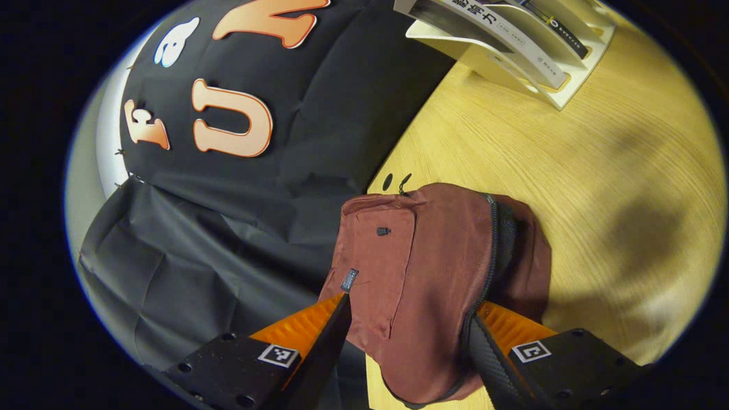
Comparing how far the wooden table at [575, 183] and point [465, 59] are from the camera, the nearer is the wooden table at [575, 183].
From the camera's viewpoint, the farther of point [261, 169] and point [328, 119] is point [261, 169].
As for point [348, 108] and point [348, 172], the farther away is point [348, 172].
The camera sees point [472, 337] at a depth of 3.7 in.
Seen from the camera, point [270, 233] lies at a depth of 32.6 in.
